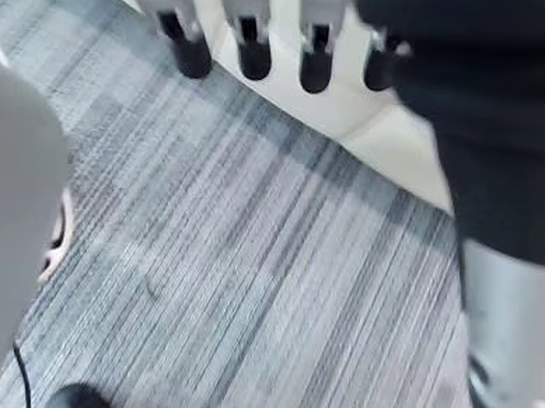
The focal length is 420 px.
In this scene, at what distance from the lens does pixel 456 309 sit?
0.649 m

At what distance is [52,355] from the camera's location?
0.560m

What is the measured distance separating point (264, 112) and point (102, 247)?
27.9 centimetres

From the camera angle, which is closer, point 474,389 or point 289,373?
point 474,389

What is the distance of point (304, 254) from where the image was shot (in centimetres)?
61.0

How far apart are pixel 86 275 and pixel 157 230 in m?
0.098

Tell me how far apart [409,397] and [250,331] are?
25.7 centimetres

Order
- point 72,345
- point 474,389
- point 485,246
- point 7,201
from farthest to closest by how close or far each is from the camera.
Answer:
point 72,345
point 7,201
point 474,389
point 485,246

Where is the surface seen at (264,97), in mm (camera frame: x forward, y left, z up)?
(617, 12, 158)

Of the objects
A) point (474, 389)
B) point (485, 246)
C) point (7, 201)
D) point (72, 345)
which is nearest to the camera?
point (485, 246)

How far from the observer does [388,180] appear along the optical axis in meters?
0.640

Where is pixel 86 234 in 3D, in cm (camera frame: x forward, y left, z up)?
(56.8, 23.4, -3.7)

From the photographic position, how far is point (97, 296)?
0.568 m

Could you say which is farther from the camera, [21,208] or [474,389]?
[21,208]

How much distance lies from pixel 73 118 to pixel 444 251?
56.6 cm

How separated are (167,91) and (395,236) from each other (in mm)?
395

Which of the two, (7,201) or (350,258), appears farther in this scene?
(350,258)

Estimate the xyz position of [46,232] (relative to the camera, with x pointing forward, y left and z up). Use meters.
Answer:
(0.187, 0.092, -0.011)

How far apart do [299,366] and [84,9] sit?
567 millimetres

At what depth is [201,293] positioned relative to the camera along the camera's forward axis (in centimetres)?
58.5

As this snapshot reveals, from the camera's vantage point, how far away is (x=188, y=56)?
0.161 meters

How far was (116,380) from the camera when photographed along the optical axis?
569mm

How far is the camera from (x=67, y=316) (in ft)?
1.847
